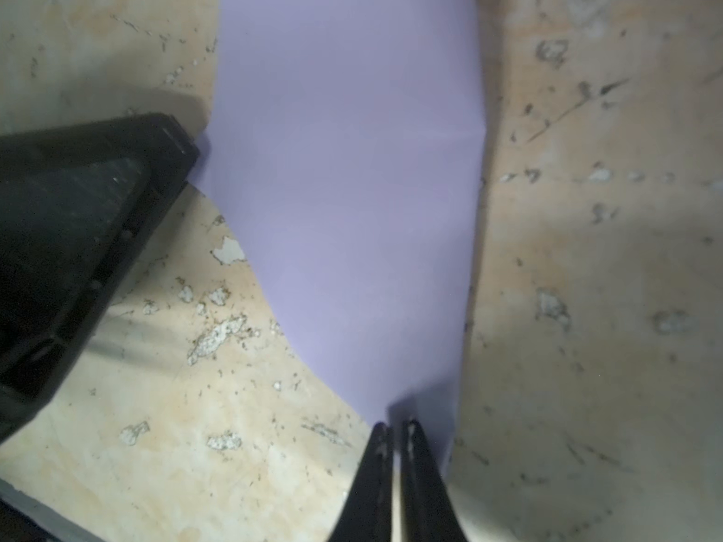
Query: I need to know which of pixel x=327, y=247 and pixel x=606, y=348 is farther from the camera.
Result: pixel x=327, y=247
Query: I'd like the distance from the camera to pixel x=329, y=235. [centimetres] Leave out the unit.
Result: 9.4
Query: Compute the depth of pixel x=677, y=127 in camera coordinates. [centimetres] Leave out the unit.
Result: 5.7
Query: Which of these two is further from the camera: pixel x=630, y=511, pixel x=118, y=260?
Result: pixel x=118, y=260
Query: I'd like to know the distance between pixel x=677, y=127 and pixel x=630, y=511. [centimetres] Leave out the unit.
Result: 8.5
